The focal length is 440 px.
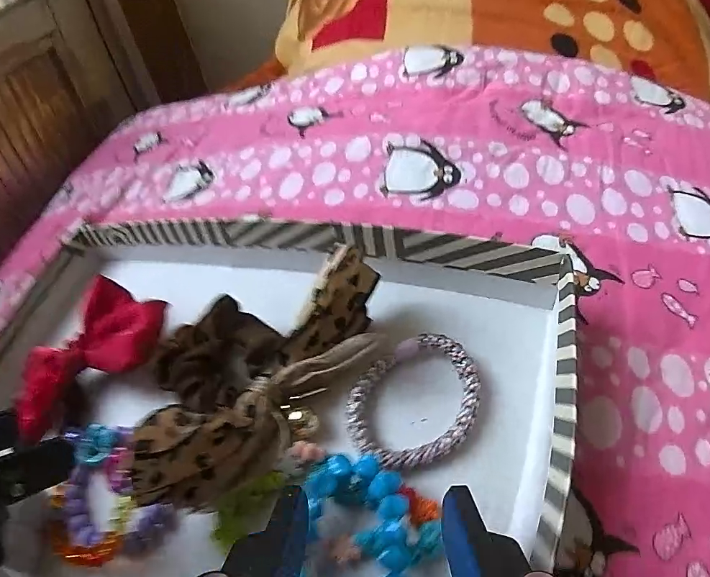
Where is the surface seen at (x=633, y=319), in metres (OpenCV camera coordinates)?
(0.139, 0.009, 0.192)

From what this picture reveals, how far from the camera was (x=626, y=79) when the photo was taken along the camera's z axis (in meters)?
0.30

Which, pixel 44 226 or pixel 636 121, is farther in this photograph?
pixel 44 226

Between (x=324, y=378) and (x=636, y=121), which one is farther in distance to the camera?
(x=636, y=121)

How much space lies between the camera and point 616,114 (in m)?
0.29

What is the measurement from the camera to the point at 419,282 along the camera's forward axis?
0.22 metres

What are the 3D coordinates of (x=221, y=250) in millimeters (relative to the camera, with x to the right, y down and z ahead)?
(-78, -25, 256)

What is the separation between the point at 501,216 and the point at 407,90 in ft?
0.51

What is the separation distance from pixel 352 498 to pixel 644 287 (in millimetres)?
185

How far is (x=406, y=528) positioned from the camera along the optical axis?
13.0 cm

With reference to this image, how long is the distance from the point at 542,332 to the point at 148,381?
20.0 cm

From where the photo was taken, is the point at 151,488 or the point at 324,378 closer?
the point at 151,488

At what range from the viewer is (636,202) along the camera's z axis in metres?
0.24

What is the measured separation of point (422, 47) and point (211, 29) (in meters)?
0.51

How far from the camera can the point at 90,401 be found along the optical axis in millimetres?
213

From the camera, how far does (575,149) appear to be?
27.3 cm

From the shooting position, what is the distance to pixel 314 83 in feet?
1.29
